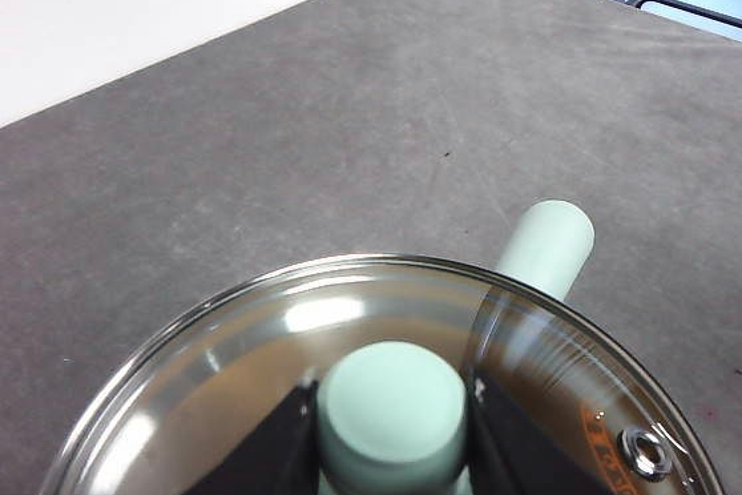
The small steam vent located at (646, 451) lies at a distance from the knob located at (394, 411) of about 8.2cm.
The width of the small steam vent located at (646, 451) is 1.0cm.
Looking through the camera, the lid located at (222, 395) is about 16.8cm away.
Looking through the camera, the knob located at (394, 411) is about 11.0cm away.
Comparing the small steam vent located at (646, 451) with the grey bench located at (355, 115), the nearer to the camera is the small steam vent.
